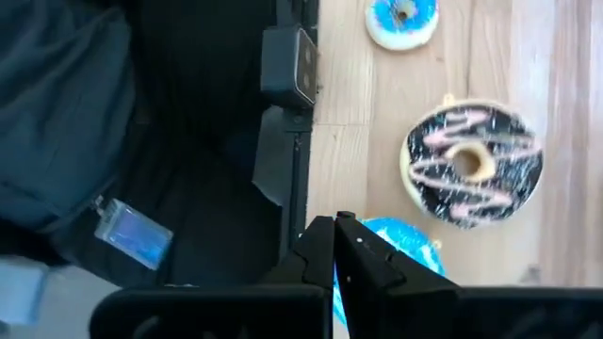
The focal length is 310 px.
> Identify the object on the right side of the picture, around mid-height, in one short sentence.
It is a donut with dark icing and pink streaks.
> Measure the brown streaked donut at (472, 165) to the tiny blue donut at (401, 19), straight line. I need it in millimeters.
roughly 110 millimeters
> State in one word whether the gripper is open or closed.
Closed
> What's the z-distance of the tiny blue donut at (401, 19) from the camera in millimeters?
roughly 210 millimeters
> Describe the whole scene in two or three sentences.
A black gripper reaches in from the bottom of the view, next to a light wooden surface with donut-shaped items on it, some blue and one dark with pink streaks. The left side is mostly dark, with what looks like dark fabric and a badge-like item hanging near it.
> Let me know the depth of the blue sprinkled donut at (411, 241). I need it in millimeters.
roughly 187 millimeters
